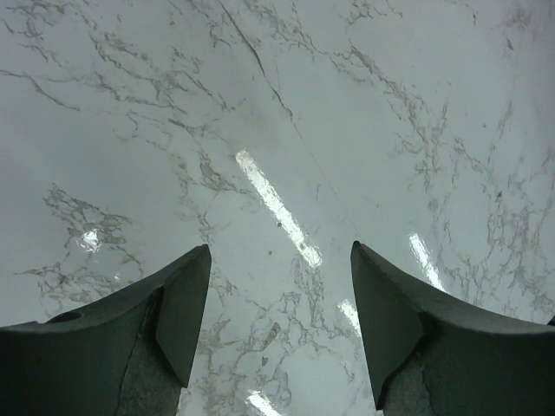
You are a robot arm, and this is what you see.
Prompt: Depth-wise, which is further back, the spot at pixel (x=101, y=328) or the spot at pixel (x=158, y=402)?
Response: the spot at pixel (x=158, y=402)

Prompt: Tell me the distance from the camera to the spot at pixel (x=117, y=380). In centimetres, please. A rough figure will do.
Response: approximately 7 cm

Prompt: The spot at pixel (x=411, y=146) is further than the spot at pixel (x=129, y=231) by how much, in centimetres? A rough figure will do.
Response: approximately 8 cm

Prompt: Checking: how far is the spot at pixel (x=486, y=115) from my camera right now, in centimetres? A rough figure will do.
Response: approximately 33 cm

